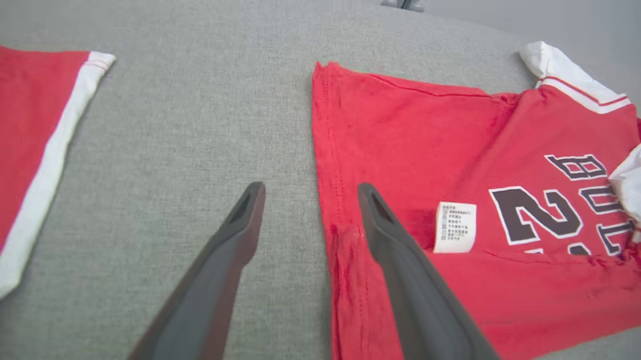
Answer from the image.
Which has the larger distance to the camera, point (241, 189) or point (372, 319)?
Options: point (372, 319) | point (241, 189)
point (241, 189)

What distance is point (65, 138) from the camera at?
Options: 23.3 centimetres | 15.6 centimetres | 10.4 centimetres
15.6 centimetres

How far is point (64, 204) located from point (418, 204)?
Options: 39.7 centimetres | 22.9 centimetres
22.9 centimetres

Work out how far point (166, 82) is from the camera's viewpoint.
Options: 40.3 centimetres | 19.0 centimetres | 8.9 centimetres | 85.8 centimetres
19.0 centimetres

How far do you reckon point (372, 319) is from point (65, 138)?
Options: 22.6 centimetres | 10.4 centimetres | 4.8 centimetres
22.6 centimetres

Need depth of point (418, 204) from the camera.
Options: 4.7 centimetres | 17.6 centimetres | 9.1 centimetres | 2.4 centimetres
17.6 centimetres

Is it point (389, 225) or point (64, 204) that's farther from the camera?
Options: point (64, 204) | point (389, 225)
point (64, 204)

